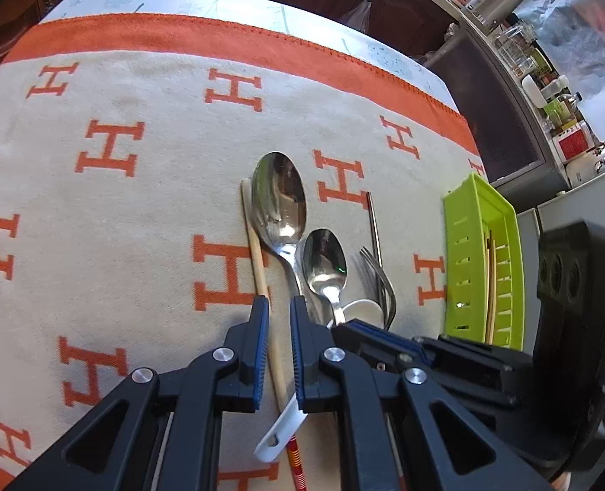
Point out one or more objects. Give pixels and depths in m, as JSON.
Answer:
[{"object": "green tray", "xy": [458, 236], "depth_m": 0.230}, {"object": "wooden chopstick", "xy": [259, 270], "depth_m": 0.158}, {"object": "small spoon", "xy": [324, 262], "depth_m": 0.171}, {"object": "H-patterned cloth", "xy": [114, 201], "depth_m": 0.132}, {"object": "big spoon", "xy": [280, 201], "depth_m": 0.156}]

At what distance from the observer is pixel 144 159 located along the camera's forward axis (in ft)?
0.474

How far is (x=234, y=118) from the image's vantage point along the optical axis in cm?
17.9

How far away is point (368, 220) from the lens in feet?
0.676

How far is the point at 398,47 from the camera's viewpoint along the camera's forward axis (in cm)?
75.5

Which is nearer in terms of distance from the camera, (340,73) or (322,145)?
(322,145)

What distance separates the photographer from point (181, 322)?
13.5 cm

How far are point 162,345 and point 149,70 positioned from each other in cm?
21.0

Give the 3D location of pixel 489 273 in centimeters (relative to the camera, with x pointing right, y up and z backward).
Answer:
(22.6, -3.7, -26.3)

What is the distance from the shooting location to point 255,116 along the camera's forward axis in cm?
18.6

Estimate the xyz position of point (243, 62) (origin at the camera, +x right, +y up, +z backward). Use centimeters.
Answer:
(-5.1, 16.7, -19.6)

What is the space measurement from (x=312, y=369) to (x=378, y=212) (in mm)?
161

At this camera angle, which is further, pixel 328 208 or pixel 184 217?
pixel 328 208

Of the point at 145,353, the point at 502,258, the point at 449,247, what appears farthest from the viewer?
the point at 502,258

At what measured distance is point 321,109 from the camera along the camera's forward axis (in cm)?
21.7

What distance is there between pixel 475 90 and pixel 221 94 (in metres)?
0.843

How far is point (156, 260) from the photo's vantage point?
0.448 feet

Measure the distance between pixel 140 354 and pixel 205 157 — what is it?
132 millimetres
